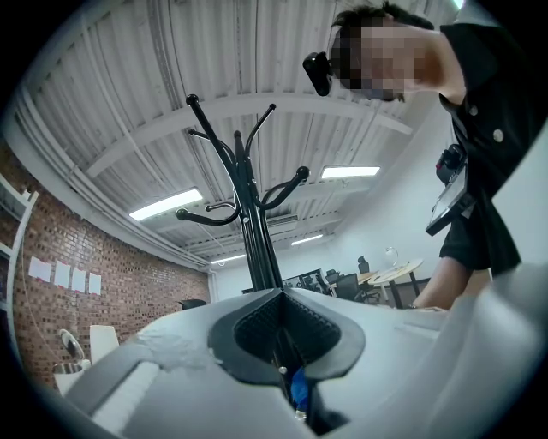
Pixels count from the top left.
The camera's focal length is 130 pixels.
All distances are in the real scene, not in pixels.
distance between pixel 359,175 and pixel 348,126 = 2.8 feet
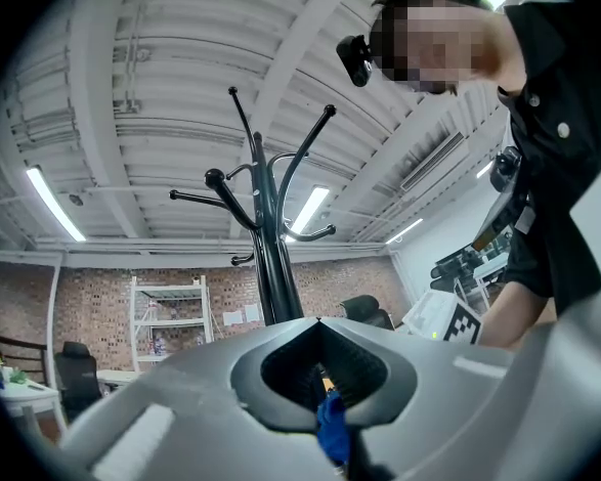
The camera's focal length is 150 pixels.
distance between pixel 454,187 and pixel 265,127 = 15.5 feet
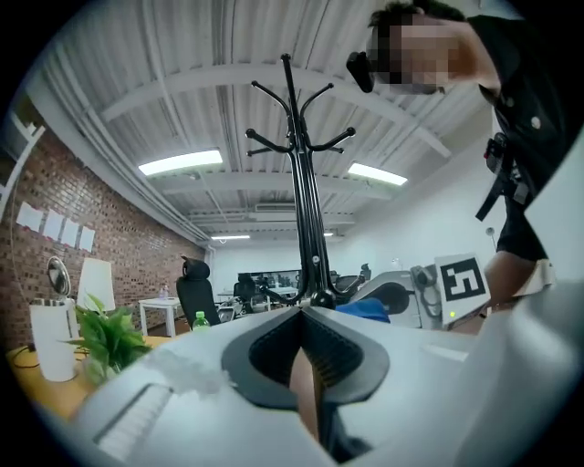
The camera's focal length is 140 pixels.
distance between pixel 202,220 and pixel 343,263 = 17.1 feet
